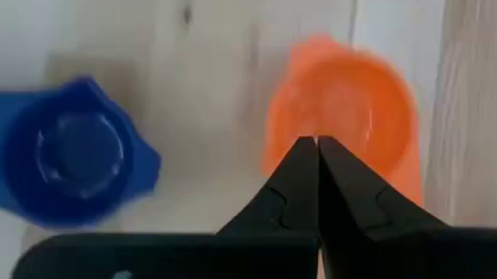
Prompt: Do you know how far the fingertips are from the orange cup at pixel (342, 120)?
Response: 0.072 metres

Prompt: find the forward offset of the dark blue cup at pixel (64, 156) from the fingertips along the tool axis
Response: 0.045 metres

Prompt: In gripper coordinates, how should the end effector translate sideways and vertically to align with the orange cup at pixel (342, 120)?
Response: 0.021 metres right, 0.021 metres down

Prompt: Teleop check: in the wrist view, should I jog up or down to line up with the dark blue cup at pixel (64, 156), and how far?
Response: 0.028 metres down

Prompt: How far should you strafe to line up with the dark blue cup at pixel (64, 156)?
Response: 0.097 metres left

